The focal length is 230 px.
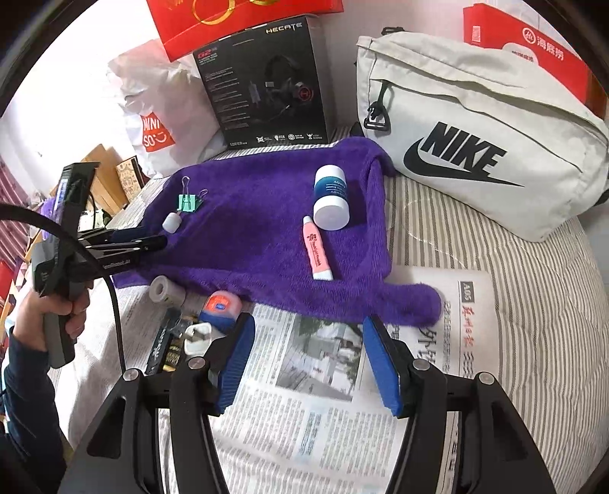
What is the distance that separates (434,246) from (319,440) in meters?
0.204

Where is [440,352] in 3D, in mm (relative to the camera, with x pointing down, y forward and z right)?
(73, 150, 101)

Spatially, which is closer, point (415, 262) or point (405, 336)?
point (405, 336)

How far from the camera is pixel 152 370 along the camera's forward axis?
6.67 inches

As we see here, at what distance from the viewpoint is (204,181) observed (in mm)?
343

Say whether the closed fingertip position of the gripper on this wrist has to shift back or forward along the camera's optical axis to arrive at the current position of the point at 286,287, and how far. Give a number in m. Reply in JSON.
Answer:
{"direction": "forward", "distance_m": 0.045}

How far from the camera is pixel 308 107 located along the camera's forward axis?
0.321 meters

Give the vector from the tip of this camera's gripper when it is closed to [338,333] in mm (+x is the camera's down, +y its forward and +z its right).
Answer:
(23, 51, 23)

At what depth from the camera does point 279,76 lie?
28.0 centimetres

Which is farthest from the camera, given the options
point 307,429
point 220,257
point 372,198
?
point 220,257

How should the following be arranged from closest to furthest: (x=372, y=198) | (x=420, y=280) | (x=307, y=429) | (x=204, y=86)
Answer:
(x=307, y=429)
(x=420, y=280)
(x=372, y=198)
(x=204, y=86)

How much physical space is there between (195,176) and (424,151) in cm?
34.5

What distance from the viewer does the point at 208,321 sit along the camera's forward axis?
185 millimetres

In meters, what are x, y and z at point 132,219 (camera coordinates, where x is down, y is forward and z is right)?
(-0.079, 0.367, -0.354)

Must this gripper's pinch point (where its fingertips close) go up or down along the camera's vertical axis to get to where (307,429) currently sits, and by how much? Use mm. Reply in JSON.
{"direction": "down", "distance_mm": 87}

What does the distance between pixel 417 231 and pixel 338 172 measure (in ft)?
0.354

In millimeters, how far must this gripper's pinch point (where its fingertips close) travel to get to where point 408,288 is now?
75

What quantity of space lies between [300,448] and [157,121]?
48.8cm

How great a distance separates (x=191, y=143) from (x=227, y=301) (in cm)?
35.2

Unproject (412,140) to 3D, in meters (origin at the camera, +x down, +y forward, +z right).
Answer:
(-0.136, 0.226, 0.118)

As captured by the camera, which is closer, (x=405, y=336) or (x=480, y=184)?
(x=405, y=336)

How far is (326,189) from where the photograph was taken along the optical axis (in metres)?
0.229

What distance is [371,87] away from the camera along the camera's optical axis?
0.225 m

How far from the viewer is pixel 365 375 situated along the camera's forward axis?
0.156 metres

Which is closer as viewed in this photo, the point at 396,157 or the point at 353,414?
the point at 353,414

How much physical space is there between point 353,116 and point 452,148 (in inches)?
10.38

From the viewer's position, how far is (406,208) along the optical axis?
25.1cm
